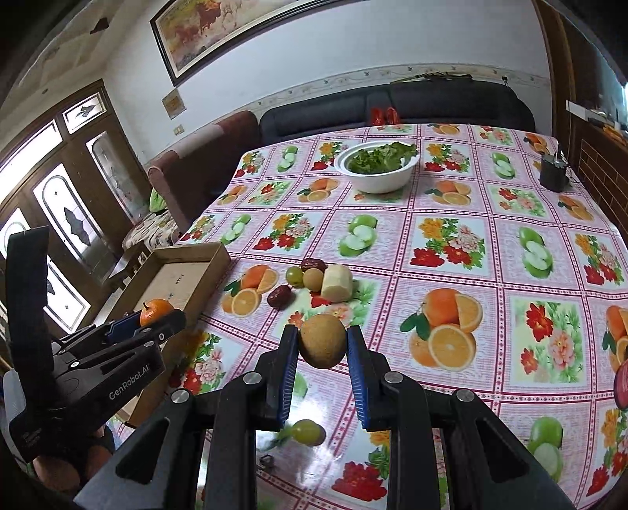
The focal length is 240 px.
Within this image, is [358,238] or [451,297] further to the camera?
[358,238]

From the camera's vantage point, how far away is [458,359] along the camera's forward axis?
0.178 metres

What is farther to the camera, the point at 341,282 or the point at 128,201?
the point at 128,201

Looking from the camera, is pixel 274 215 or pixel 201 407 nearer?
pixel 201 407

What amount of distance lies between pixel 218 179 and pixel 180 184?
311mm

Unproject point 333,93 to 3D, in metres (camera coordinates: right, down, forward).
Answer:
(0.091, -1.256, 1.382)

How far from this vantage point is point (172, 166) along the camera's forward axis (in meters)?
1.139

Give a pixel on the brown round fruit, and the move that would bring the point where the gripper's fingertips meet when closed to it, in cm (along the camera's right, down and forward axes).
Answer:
[323, 340], offset (0.0, -0.5, -2.4)

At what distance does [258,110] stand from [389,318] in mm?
2062

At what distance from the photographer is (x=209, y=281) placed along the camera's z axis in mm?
324

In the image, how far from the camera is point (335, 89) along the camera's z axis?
135.8 cm

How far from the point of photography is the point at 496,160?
14.01 inches

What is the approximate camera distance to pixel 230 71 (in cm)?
139.8

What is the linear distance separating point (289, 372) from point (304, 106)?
1.742 meters

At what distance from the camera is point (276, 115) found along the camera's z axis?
4.804 feet

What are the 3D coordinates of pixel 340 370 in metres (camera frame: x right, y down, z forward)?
(0.018, 0.092, 0.208)

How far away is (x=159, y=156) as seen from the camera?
2.336m

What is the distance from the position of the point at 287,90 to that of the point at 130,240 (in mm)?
2112
